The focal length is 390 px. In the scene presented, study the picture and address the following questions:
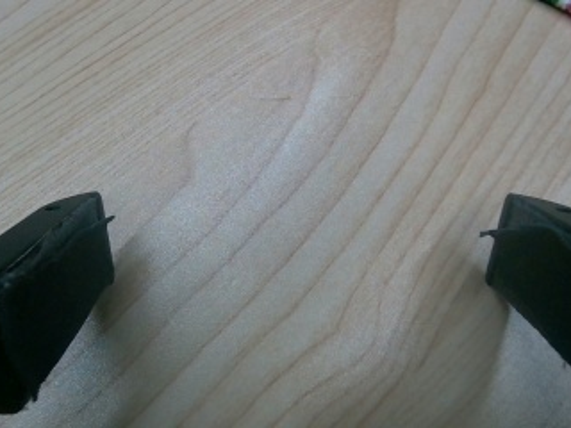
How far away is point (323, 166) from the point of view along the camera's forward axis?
11.0 centimetres

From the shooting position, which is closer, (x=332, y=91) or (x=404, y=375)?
(x=404, y=375)

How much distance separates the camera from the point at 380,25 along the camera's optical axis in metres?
0.130

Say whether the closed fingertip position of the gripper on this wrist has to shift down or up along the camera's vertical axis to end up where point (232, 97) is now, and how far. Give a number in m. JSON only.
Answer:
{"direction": "up", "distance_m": 0.038}

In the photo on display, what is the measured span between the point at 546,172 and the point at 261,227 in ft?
0.268

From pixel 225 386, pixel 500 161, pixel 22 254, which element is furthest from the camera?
pixel 500 161

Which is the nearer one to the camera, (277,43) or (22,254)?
(22,254)

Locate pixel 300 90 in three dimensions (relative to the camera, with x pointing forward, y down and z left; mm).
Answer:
(119, -38, -5)

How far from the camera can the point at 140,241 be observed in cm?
10.0

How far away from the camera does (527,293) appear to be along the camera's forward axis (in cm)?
7.7

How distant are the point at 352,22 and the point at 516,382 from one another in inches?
4.51

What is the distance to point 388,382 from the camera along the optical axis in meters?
0.089

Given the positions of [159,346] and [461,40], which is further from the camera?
[461,40]

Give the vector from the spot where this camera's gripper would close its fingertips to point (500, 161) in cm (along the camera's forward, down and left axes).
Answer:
(0.0, -1.7, -5.6)

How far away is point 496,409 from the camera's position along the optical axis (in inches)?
3.46

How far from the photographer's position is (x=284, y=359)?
9.0 cm

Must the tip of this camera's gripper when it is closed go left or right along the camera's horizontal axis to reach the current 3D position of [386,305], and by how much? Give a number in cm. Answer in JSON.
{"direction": "right", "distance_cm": 1.9}

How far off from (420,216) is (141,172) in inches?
3.05

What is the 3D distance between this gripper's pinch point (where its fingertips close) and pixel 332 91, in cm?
4.1

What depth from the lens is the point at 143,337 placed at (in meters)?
0.091

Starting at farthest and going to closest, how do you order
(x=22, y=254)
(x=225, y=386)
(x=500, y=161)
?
1. (x=500, y=161)
2. (x=225, y=386)
3. (x=22, y=254)

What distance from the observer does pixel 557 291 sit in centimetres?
7.0

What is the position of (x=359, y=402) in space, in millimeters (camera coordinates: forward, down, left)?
(87, 42, -16)

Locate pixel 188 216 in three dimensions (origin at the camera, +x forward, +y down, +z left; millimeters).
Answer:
(103, 1, 26)

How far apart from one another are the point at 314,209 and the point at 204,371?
0.160 feet

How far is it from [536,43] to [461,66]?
0.028 metres

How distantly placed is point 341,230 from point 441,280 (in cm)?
2.8
